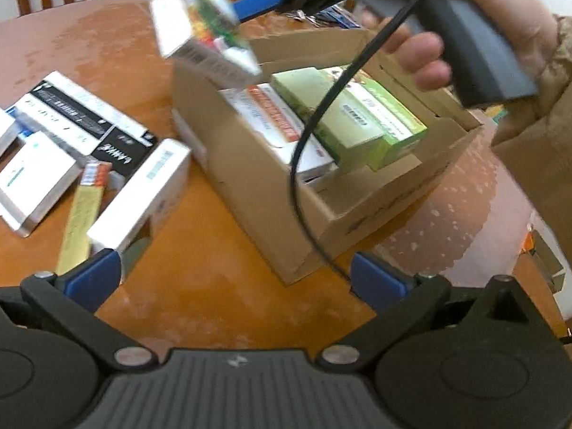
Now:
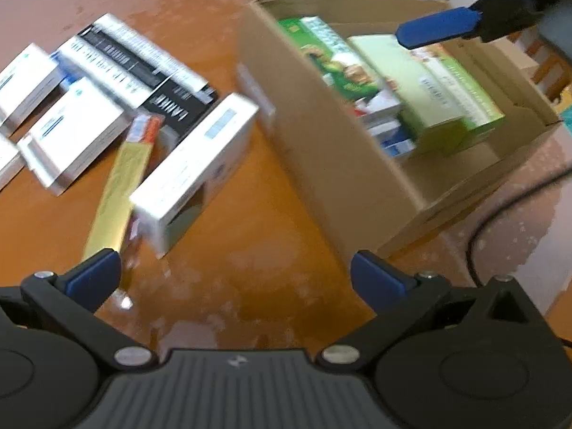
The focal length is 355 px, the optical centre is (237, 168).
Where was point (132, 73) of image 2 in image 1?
[81, 125]
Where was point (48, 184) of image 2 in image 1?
[15, 227]
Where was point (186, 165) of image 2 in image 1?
[133, 203]
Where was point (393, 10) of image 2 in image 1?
[316, 43]
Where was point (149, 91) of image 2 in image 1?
[97, 140]
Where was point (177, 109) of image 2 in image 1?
[122, 155]
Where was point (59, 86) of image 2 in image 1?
[17, 140]
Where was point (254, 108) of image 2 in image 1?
[187, 149]
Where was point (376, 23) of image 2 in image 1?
[300, 58]
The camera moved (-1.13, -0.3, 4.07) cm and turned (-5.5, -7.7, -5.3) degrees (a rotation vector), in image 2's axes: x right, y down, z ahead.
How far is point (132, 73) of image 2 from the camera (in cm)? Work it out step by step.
Same point in image 1: (81, 125)
Lens distortion: too large to triangulate
Depth by eye ~ 29.7 cm
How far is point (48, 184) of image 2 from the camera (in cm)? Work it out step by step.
Same point in image 1: (15, 227)
Lens distortion: too large to triangulate
Depth by eye ~ 25.0 cm
